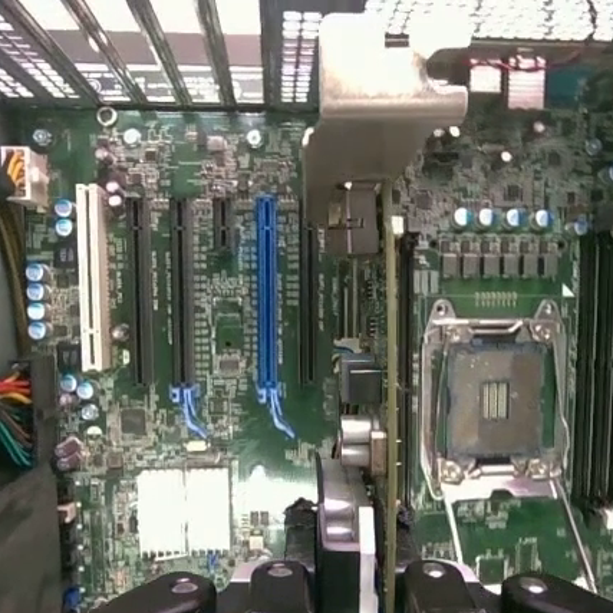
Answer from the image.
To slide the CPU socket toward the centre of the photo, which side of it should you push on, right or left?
right
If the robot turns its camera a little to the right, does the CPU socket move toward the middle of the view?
yes
